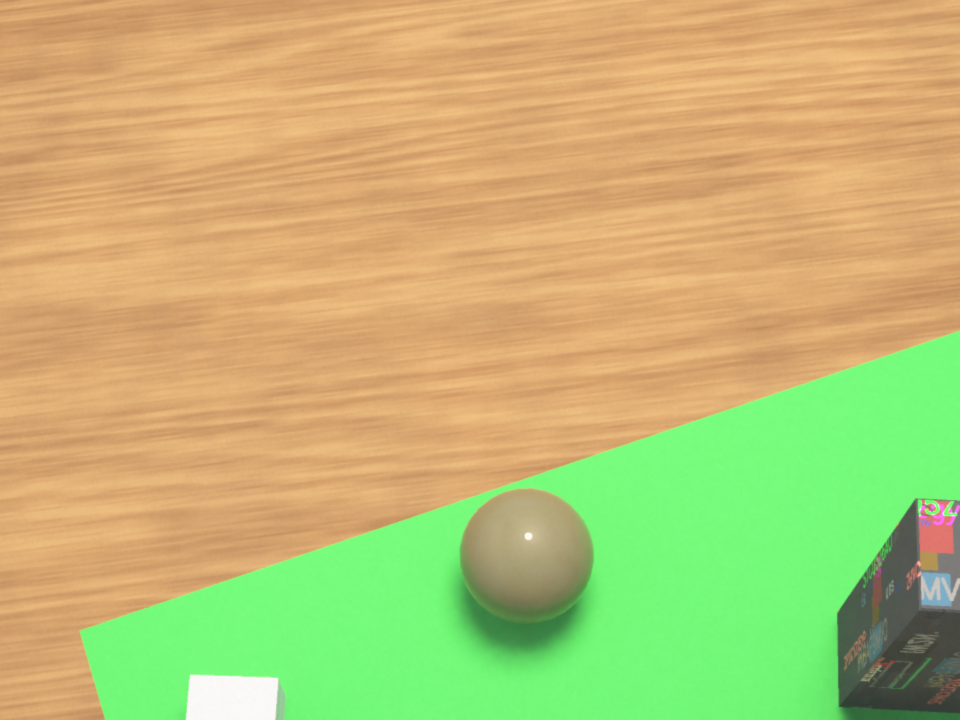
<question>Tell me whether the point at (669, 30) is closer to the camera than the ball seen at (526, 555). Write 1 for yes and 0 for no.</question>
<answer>0</answer>
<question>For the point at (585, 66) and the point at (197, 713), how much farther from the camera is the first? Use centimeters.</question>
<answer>15.3 cm</answer>
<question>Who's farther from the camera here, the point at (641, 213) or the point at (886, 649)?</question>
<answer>the point at (641, 213)</answer>
